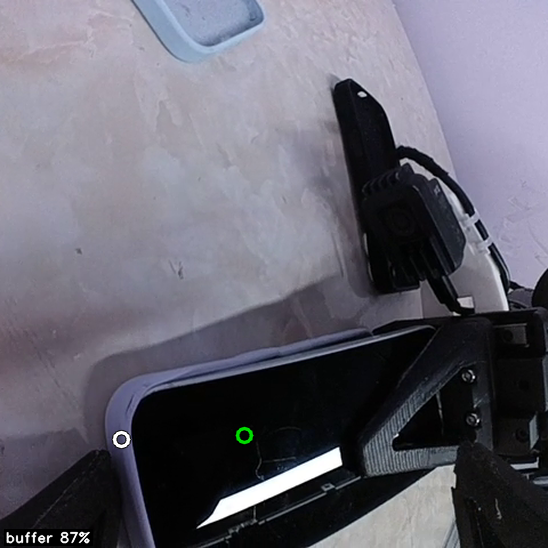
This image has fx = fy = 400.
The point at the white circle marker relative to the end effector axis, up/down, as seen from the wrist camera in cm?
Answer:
0.8 up
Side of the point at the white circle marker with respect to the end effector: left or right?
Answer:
left
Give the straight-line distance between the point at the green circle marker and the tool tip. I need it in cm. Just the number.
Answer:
2.3
